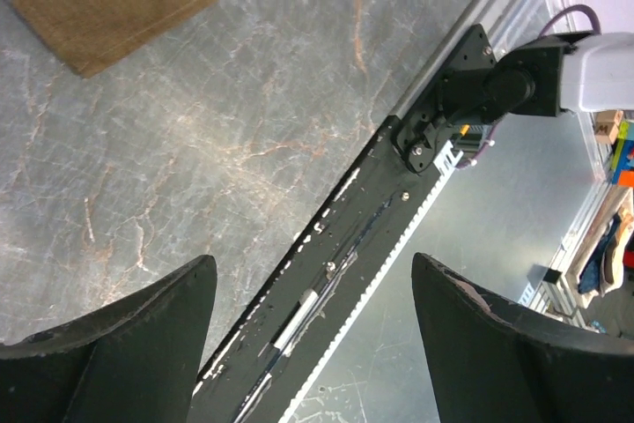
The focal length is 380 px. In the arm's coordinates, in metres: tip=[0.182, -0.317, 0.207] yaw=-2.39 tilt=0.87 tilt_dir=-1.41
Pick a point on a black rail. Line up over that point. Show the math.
Black rail: pixel (351, 238)
Going straight down, the gripper lands at: (180, 198)
Gap right in the picture ≈ 0.184 m
Gap up in the picture ≈ -0.062 m
Picture right, in the arm's axes = (cos(yaw), sin(yaw)) = (cos(-2.39), sin(-2.39)) = (-0.731, -0.683)
Picture up, in the arm's axes = (-sin(yaw), cos(yaw)) = (0.683, -0.731)
Move = gap right × picture right + gap up × picture up = 0.184 × (-0.731, -0.683) + (-0.062) × (0.683, -0.731) = (-0.177, -0.080) m
Goal = tip + move = (0.182, -0.317) + (-0.177, -0.080) = (0.005, -0.397) m
Distance to move = √((-0.177)² + (-0.080)²) = 0.194 m
Lined up to begin with (within 0.02 m)? 0.194 ≥ 0.02, so no
